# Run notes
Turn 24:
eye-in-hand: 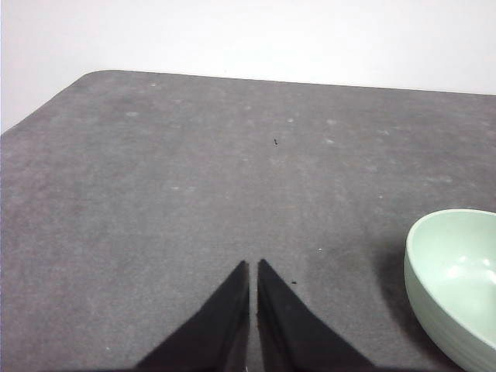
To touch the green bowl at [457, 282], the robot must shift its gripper 16 centimetres right, 9 centimetres down and 12 centimetres forward.
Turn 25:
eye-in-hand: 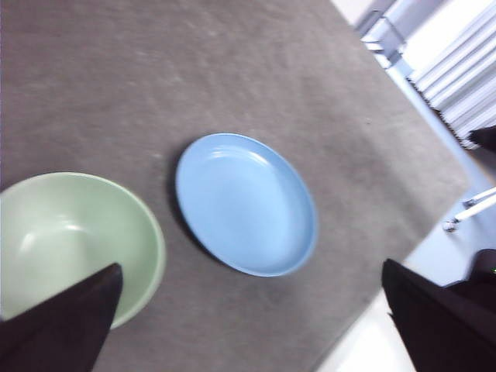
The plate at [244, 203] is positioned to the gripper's left.
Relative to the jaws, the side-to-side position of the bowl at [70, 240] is 17 centimetres left.
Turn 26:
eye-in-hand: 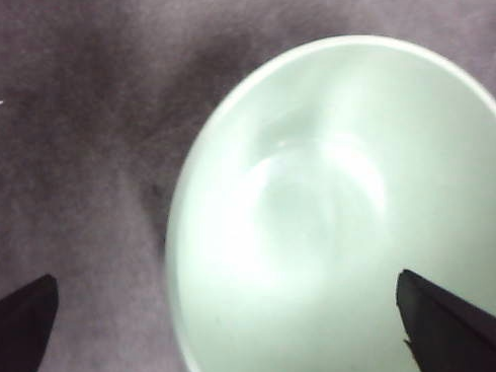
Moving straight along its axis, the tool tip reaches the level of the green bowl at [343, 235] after 7 centimetres.
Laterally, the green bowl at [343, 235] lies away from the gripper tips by 5 centimetres right.
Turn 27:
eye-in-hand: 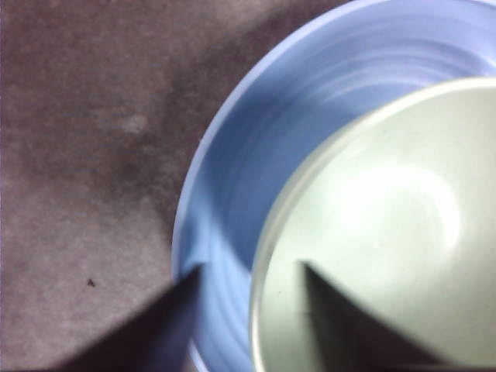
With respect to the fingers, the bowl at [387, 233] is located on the right.
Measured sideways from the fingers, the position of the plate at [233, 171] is 1 centimetre left.
